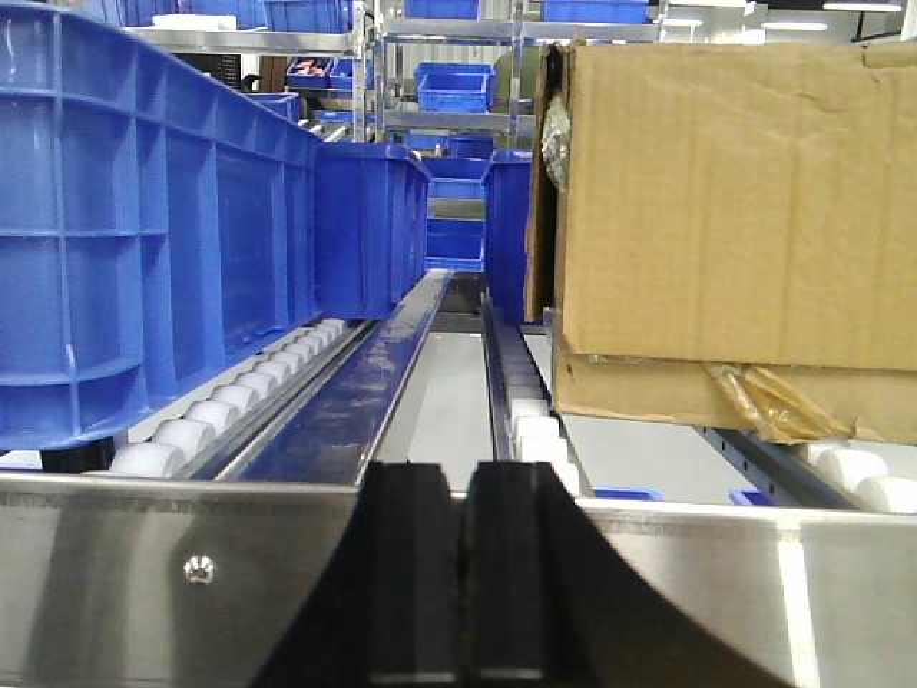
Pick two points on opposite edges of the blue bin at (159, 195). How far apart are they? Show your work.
Real span ≈ 15.7 cm
Opposite edges: (159, 50), (159, 407)
Span in pixels = 407 - 50 = 357 px
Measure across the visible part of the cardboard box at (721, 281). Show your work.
Real span ≈ 18.5 cm
Opposite edges: (721, 46), (721, 426)
Span in pixels = 426 - 46 = 380 px
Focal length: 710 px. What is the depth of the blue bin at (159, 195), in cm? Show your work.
Depth = focal length × real span / span in pixels = 710 × 15.7 / 357 = 31.2 cm
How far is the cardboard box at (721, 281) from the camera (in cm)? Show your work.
Depth = focal length × real span / span in pixels = 710 × 18.5 / 380 = 34.6 cm
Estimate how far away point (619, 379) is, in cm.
36.5
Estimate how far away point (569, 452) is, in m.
0.35
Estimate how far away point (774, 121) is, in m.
0.34
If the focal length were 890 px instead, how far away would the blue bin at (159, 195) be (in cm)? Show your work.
Depth = focal length × real span / span in pixels = 890 × 15.7 / 357 = 39.1 cm
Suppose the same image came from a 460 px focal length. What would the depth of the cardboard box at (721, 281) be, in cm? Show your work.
Depth = focal length × real span / span in pixels = 460 × 18.5 / 380 = 22.4 cm
